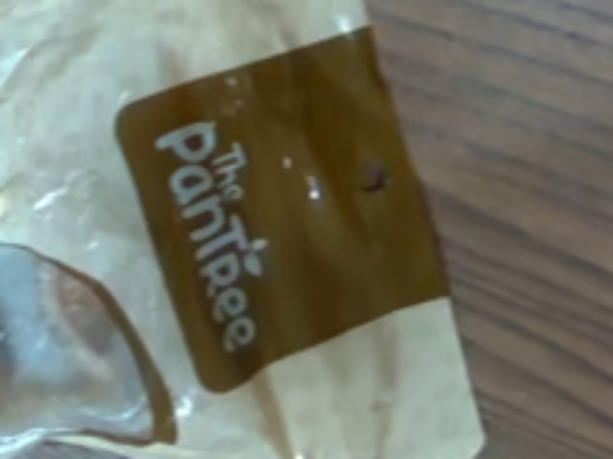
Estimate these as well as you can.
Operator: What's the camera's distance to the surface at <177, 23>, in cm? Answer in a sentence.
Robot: The distance from the camera to the surface at <177, 23> is 19 cm.
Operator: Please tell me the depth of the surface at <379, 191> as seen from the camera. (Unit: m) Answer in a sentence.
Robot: The distance between the lens and the surface at <379, 191> is 0.22 m.
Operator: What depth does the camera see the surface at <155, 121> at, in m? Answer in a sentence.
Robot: The z-distance from the camera to the surface at <155, 121> is 0.20 m.
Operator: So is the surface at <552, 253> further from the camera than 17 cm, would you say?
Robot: Yes.
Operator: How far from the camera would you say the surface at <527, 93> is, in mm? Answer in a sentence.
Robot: Measured from the camera, the surface at <527, 93> is 215 mm away.
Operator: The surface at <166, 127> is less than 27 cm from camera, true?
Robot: Yes.
